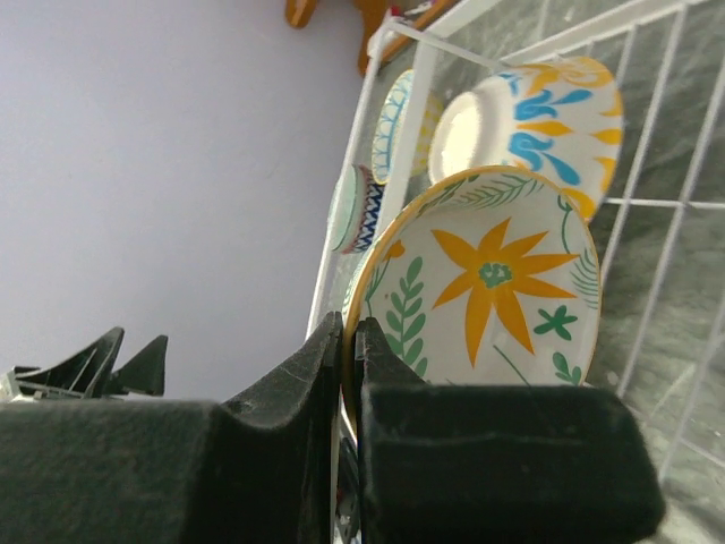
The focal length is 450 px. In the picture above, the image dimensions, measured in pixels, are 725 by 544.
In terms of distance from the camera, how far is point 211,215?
777 millimetres

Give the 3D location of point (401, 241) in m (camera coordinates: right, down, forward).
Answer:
(0.012, -0.011, 0.182)

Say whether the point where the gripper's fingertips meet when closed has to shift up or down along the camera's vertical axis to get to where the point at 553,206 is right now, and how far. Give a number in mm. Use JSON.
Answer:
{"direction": "up", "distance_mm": 41}

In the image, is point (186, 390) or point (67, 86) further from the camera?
point (186, 390)

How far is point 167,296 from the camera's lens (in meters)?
0.78

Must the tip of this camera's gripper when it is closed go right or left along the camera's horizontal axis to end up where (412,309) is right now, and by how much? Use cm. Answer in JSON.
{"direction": "right", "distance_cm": 2.1}

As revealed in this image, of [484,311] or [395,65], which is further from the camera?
[395,65]

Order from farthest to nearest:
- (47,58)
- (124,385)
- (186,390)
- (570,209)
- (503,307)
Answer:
(186,390) → (47,58) → (124,385) → (503,307) → (570,209)

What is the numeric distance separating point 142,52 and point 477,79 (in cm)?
56.5

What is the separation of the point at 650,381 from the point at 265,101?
0.73 m

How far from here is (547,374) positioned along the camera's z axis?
19.6 centimetres

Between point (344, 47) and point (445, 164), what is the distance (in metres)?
0.64

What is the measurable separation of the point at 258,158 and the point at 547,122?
25.84 inches

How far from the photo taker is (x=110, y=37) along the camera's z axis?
68.9 cm

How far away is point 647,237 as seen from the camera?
231 mm

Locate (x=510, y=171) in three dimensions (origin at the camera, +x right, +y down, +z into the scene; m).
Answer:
(0.049, -0.034, 0.158)

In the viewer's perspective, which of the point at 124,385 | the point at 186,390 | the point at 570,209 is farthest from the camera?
the point at 186,390

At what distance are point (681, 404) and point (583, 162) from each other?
0.389ft

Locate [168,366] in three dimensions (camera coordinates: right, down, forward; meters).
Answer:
(-0.366, 0.176, 0.799)

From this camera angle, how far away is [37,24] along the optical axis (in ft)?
2.16

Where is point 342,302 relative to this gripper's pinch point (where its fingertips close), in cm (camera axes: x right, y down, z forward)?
(-4.4, 3.9, 59.6)

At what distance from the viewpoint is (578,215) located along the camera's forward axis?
0.17 metres

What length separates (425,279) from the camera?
0.19 m

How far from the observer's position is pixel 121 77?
70.2cm

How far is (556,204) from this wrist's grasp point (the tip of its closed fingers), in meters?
0.09

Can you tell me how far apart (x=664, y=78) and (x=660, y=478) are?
20.3cm

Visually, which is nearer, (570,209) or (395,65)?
(570,209)
